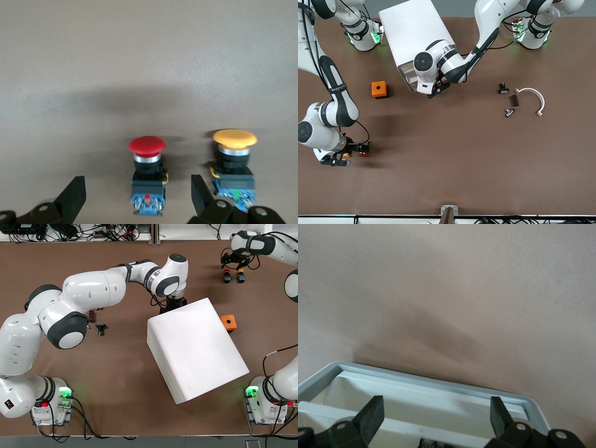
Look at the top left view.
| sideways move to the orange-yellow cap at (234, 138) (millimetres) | 92 right |
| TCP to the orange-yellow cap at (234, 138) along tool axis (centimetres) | 1.1 |
